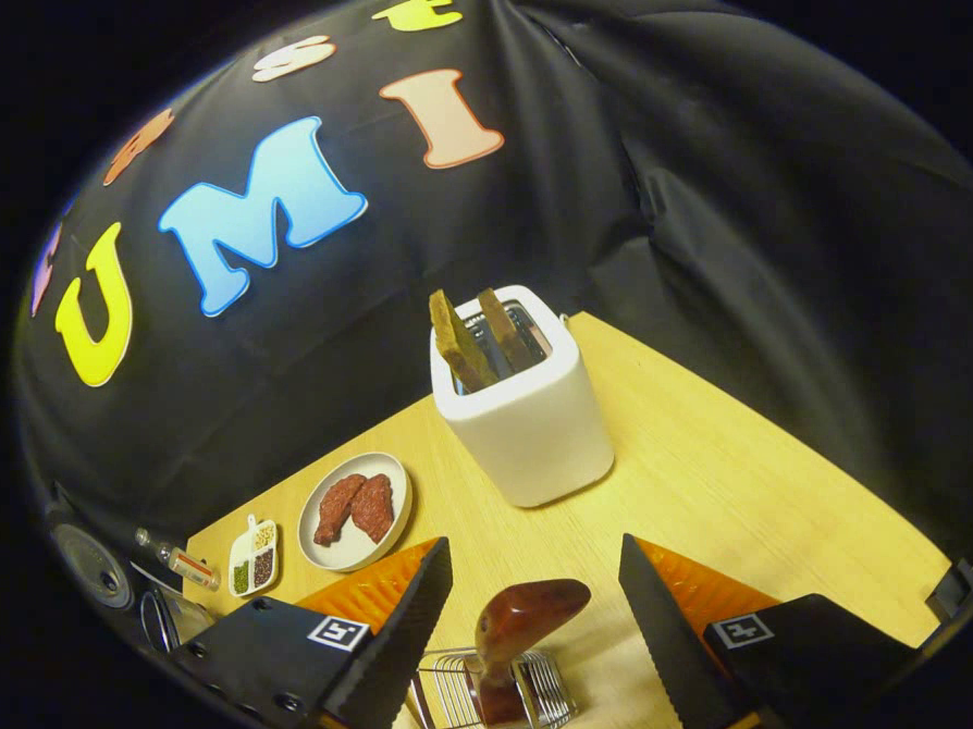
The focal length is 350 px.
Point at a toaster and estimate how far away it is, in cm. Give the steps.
Location: (527, 408)
Opposite edges: (450, 426), (585, 369)
Apparent size = √((585 − 450)² + (426 − 369)²) = 147 px
Actual size ≈ 11.1 cm
Depth = focal length × actual size / apparent size = 350 × 11.1 / 147 = 26.4 cm
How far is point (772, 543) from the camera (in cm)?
21.5
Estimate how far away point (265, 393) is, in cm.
51.1
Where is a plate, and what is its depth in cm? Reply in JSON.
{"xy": [347, 556], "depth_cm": 34.6}
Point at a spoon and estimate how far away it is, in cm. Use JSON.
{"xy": [516, 631], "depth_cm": 9.1}
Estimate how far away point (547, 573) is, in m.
0.270
